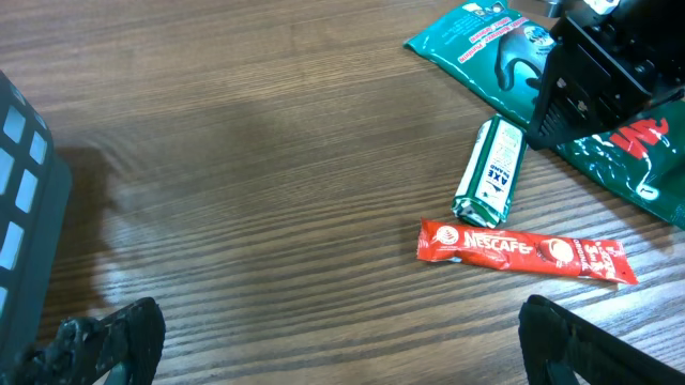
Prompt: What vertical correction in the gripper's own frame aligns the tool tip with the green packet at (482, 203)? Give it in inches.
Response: Down by 1.8 inches

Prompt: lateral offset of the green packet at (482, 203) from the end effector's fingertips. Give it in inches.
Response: Right by 3.9 inches

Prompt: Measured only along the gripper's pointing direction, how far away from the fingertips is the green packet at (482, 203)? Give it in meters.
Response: 0.151 meters

